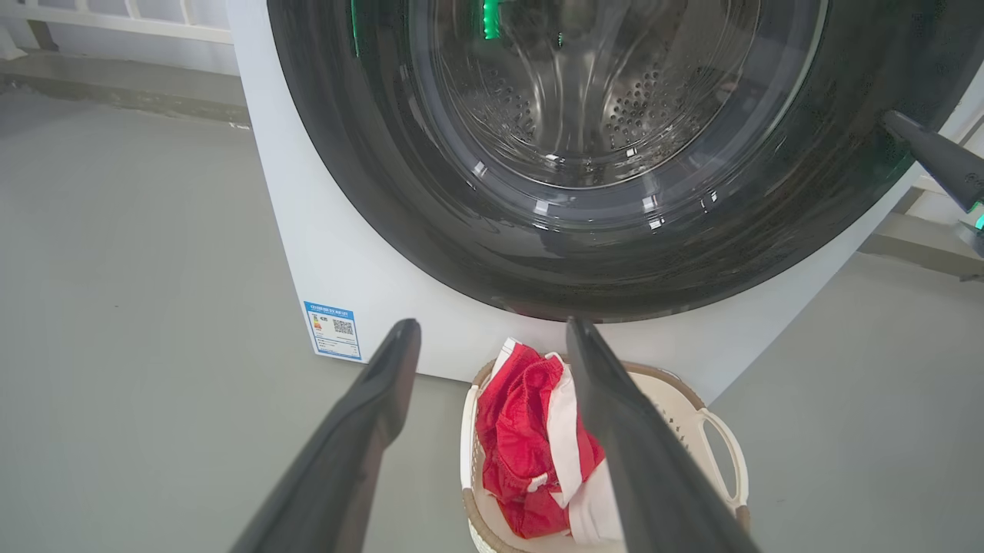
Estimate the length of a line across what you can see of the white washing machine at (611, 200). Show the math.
Real span ≈ 58.6 cm
Edges: (272, 200), (897, 200)
Span in the image = 897 - 272 = 625 px
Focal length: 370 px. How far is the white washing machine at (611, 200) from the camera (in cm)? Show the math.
Depth = focal length × real span / span in the image = 370 × 58.6 / 625 = 34.7 cm
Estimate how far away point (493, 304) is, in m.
0.391
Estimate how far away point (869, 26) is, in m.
0.212
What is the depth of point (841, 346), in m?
0.743
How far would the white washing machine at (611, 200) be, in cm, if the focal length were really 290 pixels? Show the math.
Depth = focal length × real span / span in the image = 290 × 58.6 / 625 = 27.2 cm
